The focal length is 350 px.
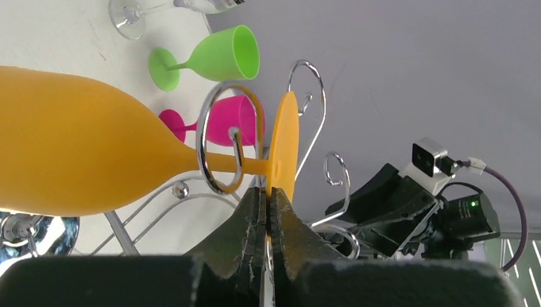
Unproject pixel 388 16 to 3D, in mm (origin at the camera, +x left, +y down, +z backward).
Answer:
(-242, -279, -695)

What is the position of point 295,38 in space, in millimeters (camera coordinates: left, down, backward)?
(-58, -259, -777)

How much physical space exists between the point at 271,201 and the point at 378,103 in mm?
753

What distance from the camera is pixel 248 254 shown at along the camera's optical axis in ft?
0.26

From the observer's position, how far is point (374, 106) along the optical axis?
82.2 centimetres

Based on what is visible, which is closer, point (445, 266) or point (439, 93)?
point (445, 266)

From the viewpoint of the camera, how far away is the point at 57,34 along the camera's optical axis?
1.424ft

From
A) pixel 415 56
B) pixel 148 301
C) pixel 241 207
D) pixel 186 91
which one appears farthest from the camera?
pixel 415 56

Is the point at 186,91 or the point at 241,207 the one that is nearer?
the point at 241,207

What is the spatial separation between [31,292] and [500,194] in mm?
1014

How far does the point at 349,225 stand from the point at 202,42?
354mm

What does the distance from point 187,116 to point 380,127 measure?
47.2cm

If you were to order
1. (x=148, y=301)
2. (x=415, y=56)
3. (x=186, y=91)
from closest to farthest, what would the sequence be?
(x=148, y=301)
(x=186, y=91)
(x=415, y=56)

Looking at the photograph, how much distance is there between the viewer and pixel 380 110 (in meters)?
0.82

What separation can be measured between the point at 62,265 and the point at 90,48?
52.2cm

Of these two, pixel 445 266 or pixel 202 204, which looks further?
pixel 202 204

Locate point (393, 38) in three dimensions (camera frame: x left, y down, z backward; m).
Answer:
(-0.259, -0.241, -0.718)

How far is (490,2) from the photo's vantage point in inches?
24.90

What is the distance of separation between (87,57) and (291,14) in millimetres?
440

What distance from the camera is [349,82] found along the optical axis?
31.60 inches

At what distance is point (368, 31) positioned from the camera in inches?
28.54

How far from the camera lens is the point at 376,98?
808mm

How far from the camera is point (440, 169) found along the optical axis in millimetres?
466
